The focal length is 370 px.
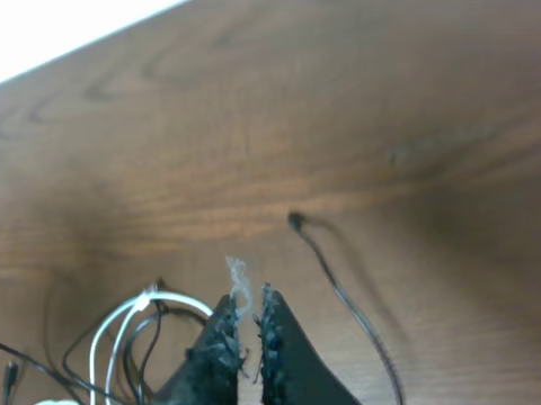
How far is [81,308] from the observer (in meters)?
0.370

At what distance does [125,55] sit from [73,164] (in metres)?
0.164

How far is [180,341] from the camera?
1.079 ft

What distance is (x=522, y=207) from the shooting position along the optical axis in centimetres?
28.9

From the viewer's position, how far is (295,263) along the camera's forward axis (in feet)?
1.059

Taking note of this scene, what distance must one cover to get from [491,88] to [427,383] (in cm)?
24.5

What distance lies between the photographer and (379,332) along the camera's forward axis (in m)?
0.288

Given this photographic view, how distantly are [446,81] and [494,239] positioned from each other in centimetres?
14.5

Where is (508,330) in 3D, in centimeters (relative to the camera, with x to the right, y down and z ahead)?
(16.4, 8.9, 26.7)

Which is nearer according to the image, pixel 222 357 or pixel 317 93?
pixel 222 357

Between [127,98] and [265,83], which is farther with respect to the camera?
[127,98]

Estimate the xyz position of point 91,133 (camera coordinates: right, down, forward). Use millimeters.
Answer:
(-229, -89, 449)

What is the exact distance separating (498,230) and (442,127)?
0.096 metres

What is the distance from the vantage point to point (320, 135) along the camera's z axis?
35.6cm

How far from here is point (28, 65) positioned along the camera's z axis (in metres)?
0.536

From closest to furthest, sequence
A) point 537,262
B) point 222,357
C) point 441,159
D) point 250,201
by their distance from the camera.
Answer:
point 222,357
point 537,262
point 441,159
point 250,201

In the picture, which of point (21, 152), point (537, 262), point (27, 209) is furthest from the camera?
point (21, 152)

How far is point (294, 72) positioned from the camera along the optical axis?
38.8cm

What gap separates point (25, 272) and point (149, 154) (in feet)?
0.672

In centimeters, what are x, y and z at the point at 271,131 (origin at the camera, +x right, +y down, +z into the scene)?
(0.0, -7.3, 37.3)

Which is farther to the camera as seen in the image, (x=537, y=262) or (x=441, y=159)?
(x=441, y=159)

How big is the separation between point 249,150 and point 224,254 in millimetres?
109

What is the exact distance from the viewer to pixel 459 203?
0.302m
